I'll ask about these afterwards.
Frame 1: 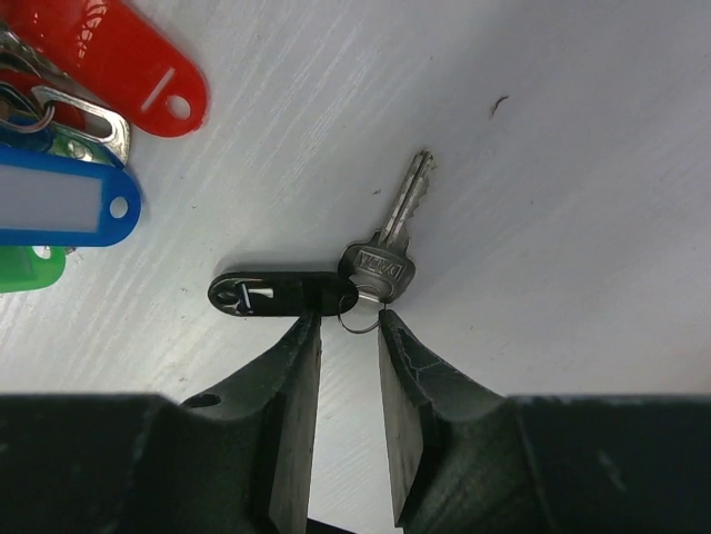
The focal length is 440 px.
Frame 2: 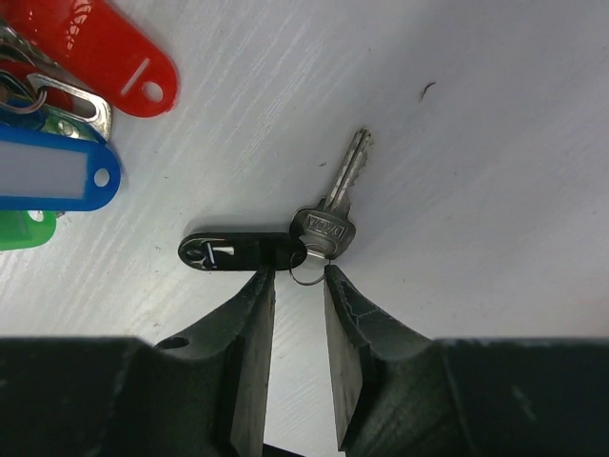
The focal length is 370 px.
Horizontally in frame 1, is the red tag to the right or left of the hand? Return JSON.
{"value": "left"}
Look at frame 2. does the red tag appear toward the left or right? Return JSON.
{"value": "left"}
